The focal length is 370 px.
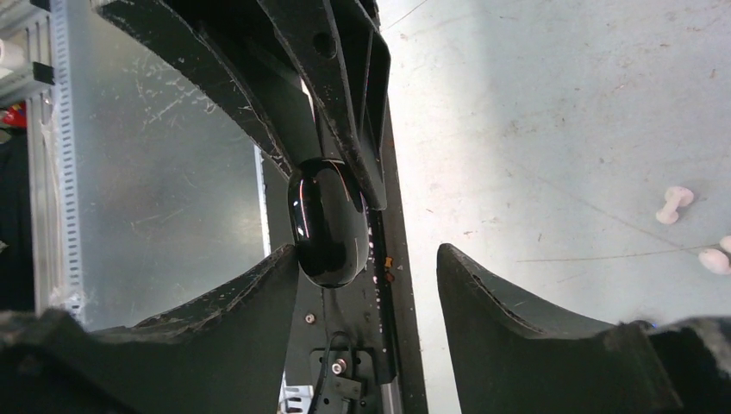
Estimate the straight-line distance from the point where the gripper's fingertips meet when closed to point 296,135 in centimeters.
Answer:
6.1

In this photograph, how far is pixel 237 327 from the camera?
0.081 metres

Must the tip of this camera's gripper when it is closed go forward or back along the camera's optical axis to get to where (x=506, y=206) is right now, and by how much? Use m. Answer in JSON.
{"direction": "forward", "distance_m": 0.166}

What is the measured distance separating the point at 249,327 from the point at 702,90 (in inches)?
13.40

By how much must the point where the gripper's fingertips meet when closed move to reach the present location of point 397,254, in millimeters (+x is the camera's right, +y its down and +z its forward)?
(29, 27, 206)

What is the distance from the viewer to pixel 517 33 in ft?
1.033

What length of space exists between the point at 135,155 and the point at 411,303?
1.372ft

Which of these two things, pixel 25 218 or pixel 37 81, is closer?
pixel 37 81

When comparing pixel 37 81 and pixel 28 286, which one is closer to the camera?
pixel 37 81

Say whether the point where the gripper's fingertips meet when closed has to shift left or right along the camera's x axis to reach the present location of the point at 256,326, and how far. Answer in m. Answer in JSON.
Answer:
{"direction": "left", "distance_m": 0.028}

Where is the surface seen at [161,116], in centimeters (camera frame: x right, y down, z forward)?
(-27.0, -11.8, 48.0)

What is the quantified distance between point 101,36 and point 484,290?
0.668m

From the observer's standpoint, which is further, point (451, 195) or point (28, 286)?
point (28, 286)

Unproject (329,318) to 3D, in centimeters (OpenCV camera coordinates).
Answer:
(-3.9, 11.2, 37.3)

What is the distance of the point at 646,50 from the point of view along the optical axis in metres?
0.278

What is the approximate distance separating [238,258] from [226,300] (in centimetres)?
35.5

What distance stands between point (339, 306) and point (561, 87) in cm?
28.0

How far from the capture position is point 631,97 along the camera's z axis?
28.1 cm

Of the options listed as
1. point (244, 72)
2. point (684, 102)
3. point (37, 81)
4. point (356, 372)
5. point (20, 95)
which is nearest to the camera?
point (244, 72)

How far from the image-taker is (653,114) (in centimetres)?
27.5

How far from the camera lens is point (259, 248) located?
0.412 metres

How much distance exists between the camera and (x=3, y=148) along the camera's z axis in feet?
2.238

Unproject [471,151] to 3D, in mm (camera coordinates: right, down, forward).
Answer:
(91, -49, 327)

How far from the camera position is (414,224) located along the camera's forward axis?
0.346 m

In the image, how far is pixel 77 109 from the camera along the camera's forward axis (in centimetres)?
55.6

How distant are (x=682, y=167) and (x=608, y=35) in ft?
0.378

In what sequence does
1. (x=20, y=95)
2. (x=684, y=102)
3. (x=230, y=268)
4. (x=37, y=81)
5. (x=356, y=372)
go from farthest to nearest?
(x=20, y=95) → (x=37, y=81) → (x=230, y=268) → (x=356, y=372) → (x=684, y=102)
